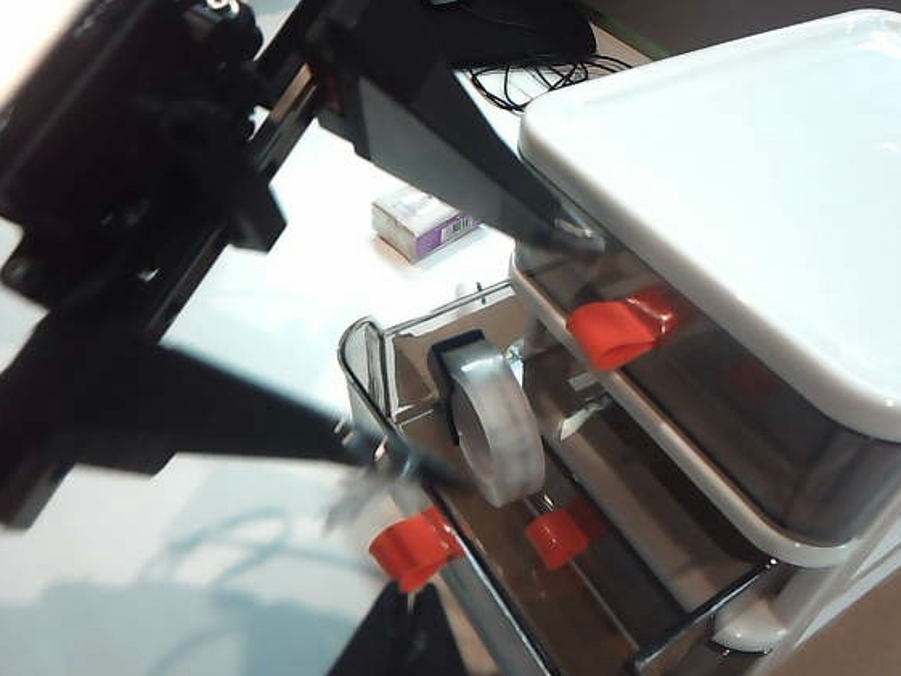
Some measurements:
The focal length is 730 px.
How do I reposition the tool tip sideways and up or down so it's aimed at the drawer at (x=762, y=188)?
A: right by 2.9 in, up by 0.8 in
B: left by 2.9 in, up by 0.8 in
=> A
